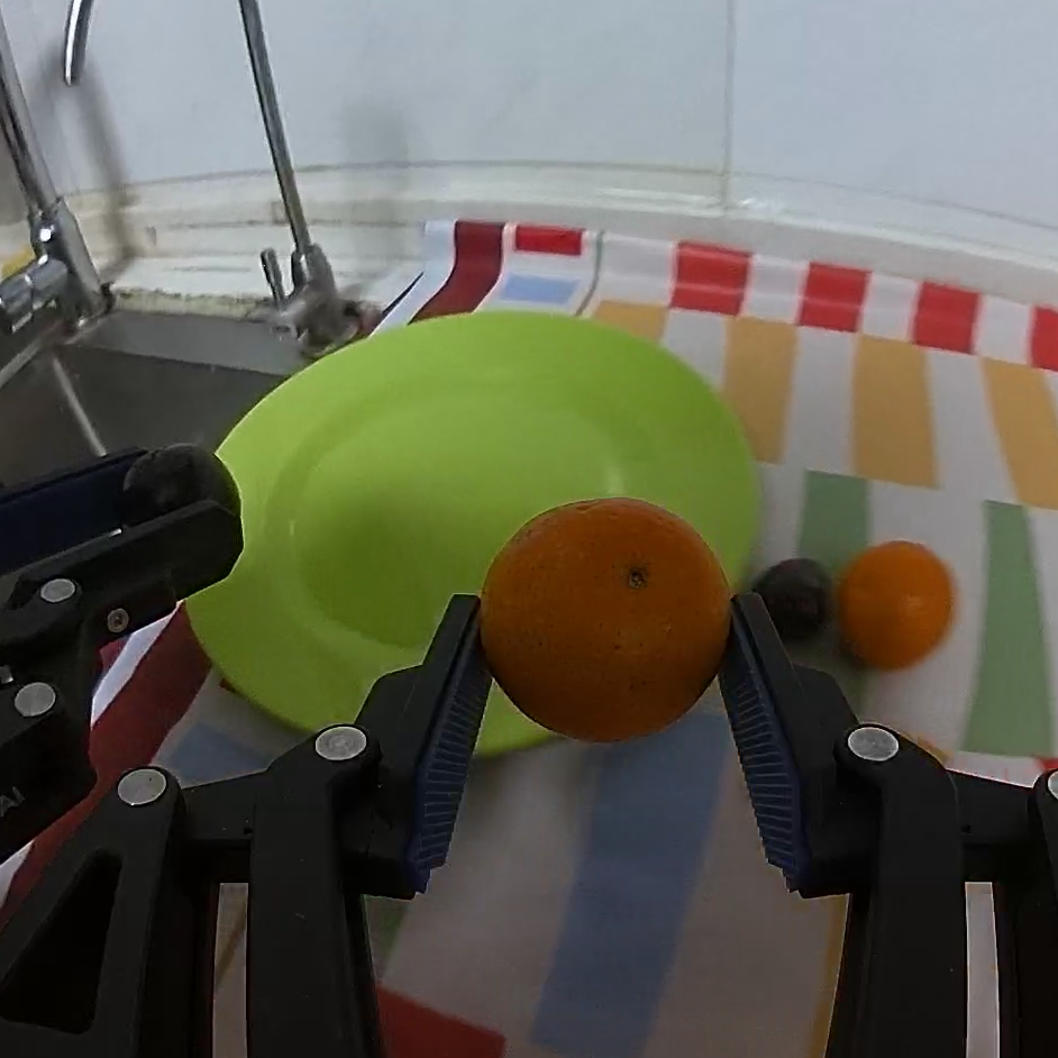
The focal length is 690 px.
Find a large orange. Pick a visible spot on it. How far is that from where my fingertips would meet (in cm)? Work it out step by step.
Where the fingertips would meet: at (610, 618), depth ≈ 12.9 cm
Large orange: at (607, 618), depth ≈ 9.7 cm
Ahead = object depth − fingertip depth = 9.7 − 12.9 = -3.2 cm
Right of the fingertips ≈ -0.1 cm
Down from the fingertips ≈ -0.9 cm
Distance = √(ahead² + right² + down²) = √((-3.2)² + (-0.1)² + (-0.9)²) = 3.3 cm
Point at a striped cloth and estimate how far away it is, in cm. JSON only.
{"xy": [1045, 441], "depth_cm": 27.9}
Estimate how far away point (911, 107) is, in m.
0.307
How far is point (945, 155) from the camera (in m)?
0.318
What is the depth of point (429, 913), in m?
0.149
